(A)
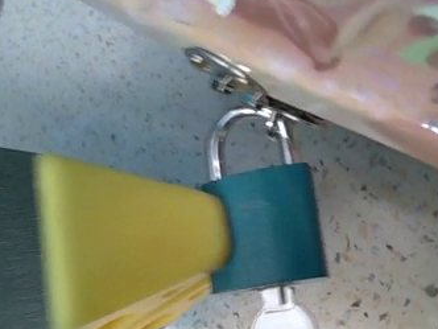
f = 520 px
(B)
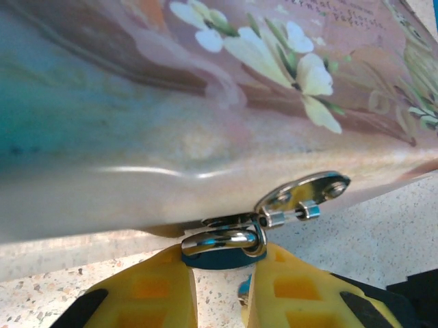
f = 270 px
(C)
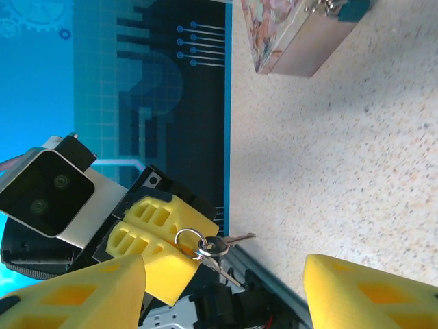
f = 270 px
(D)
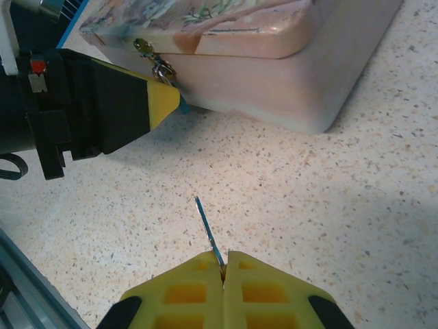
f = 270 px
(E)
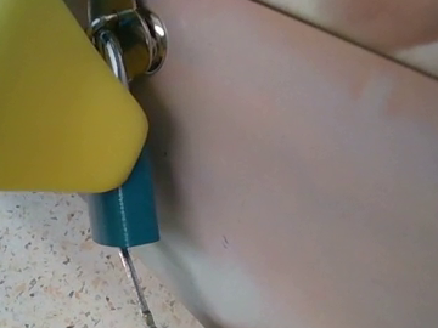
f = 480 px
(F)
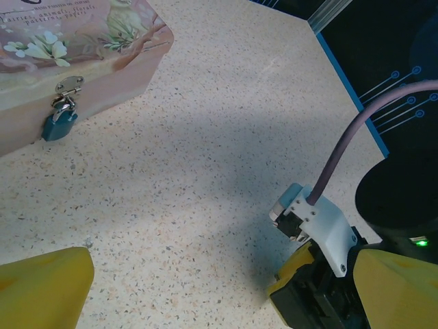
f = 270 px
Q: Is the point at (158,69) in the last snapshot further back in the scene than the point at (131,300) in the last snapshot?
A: Yes.
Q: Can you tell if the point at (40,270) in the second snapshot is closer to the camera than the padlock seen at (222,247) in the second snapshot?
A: No.
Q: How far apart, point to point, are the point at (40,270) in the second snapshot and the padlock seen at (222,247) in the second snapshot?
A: Around 12.0 cm.
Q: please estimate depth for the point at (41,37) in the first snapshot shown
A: That's 36.5 cm.
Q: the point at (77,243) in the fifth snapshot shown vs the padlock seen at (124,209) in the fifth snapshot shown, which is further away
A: The point at (77,243) in the fifth snapshot shown is farther.
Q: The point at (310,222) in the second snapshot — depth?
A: Maybe 24.4 cm.
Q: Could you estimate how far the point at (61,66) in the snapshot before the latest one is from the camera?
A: Around 6.5 cm.
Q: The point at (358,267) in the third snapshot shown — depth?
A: It's about 7.7 cm away.
